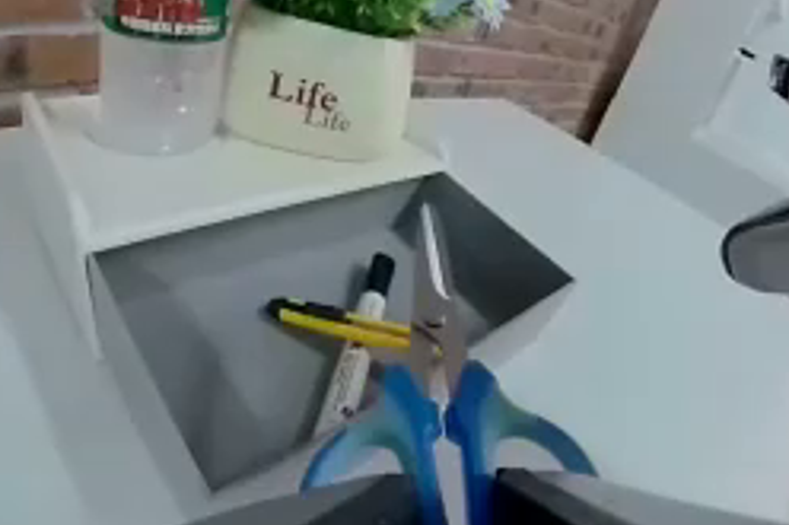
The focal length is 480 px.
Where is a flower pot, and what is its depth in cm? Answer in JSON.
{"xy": [326, 93], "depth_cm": 26.2}
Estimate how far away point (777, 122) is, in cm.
188.3
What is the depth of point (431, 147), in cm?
34.3
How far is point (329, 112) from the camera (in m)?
0.268
